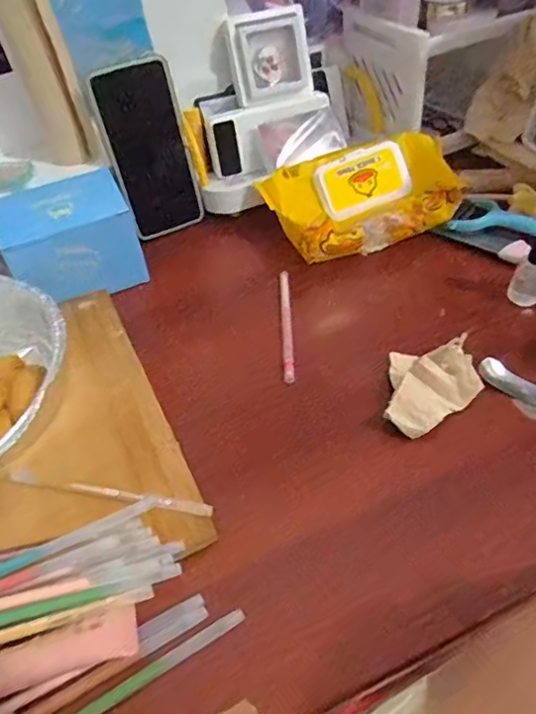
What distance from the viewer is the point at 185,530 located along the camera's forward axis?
37.2 cm

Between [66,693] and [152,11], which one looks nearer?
[66,693]

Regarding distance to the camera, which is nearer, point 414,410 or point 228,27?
point 414,410

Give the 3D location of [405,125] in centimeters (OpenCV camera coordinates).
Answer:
(15.6, -26.3, 62.6)

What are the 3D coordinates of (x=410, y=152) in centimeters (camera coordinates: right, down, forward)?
(15.1, -21.7, 58.5)

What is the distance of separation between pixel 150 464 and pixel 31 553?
0.10 m

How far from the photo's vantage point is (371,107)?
656 mm

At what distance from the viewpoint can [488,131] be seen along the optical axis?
2.139ft

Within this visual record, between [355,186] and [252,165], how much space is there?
133 mm

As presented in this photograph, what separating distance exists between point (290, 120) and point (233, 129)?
2.63 inches

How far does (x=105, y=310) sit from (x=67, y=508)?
0.657 feet

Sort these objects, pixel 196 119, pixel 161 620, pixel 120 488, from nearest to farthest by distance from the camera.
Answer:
pixel 161 620 → pixel 120 488 → pixel 196 119

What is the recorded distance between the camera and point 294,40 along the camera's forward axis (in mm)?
617

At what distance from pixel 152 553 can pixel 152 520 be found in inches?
1.12

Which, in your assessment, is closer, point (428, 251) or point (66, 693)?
point (66, 693)

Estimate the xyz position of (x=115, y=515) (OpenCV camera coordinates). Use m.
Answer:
(-0.105, 0.109, 0.376)

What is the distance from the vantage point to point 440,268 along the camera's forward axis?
21.80 inches

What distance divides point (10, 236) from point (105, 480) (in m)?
0.24

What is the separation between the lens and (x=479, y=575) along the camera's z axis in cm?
42.4

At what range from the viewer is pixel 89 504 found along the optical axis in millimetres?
387

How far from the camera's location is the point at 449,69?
0.65 meters

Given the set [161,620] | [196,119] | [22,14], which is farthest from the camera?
[196,119]

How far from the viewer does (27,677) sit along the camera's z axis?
0.32 metres
